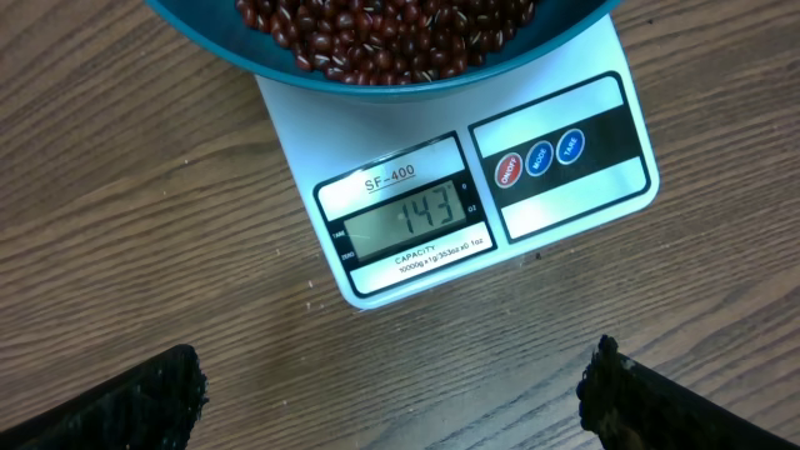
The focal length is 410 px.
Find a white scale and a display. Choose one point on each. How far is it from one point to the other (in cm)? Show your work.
White scale: pixel (454, 180), depth ≈ 17.9 cm
Display: pixel (426, 211), depth ≈ 18.1 cm
Gap across the image ≈ 1.8 cm
Depth gap = 18.1 − 17.9 = 0.2 cm
Distance = √(gap across the image² + depth gap²) = √(1.8² + 0.2²) = 1.8 cm
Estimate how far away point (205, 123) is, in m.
0.20
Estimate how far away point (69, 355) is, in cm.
20.8
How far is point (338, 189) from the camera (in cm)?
18.0
